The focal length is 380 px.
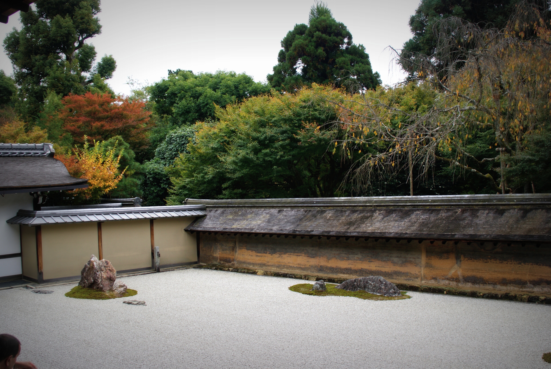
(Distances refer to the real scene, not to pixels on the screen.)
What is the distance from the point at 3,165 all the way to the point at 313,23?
865 inches

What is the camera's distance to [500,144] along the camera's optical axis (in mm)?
8828

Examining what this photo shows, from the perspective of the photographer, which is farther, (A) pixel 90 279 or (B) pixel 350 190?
(B) pixel 350 190

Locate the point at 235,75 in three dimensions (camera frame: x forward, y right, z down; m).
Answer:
(29.20, -3.10, -8.43)

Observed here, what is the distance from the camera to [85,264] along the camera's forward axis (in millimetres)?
8891

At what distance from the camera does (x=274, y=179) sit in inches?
632

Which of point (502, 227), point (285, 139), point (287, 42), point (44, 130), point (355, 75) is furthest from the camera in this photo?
point (287, 42)

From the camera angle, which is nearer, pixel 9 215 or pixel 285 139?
pixel 9 215

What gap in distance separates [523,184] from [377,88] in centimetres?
637

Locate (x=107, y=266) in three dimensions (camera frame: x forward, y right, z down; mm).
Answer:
(8203, -3645, 1783)

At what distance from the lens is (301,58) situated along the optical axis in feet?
85.5

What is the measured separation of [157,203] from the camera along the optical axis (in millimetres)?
22344

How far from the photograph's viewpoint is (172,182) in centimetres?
1859

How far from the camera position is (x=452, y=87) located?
7.65 meters

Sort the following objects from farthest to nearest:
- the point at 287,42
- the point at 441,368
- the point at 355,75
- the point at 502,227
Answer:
the point at 287,42
the point at 355,75
the point at 502,227
the point at 441,368

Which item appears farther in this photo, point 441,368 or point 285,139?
point 285,139

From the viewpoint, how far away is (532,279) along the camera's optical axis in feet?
21.9

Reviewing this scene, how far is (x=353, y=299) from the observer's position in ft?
23.7

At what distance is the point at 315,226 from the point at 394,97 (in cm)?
347

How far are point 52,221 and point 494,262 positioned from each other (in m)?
9.40

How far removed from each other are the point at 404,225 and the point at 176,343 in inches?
203

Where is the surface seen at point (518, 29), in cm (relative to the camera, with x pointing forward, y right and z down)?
(700, 451, -287)

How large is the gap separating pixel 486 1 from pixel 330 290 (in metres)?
18.2
